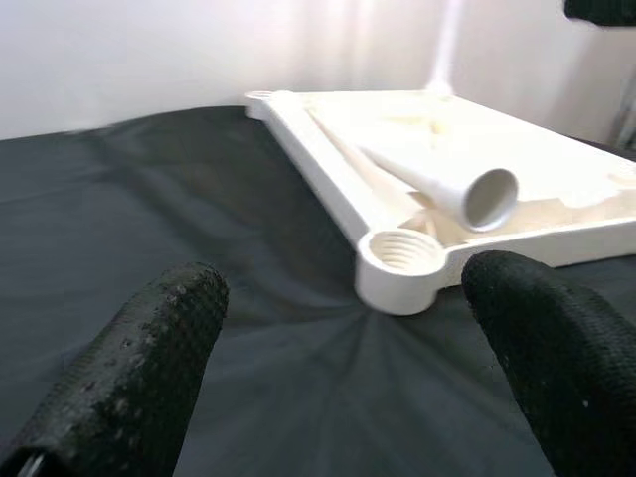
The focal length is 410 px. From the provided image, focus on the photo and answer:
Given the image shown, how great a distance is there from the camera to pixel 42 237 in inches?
12.15

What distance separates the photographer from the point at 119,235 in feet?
1.048

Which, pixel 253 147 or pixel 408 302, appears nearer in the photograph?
pixel 408 302

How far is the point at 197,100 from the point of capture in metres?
0.577

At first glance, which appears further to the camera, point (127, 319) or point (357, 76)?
point (357, 76)

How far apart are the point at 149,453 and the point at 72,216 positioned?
33.7 cm

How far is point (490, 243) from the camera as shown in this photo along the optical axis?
10.27 inches

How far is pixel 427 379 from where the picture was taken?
0.216 meters

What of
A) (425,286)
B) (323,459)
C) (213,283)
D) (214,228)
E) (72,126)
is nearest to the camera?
(213,283)

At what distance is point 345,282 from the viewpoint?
28.5cm

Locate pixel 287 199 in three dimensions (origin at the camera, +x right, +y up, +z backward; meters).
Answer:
(-0.036, 0.038, -0.394)

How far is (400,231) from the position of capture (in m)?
0.270

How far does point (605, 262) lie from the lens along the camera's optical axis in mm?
308

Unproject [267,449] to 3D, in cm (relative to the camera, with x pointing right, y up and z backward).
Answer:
(-2.5, -9.3, -17.6)

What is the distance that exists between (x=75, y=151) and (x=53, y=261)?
0.768 feet

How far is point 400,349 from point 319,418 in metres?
0.067
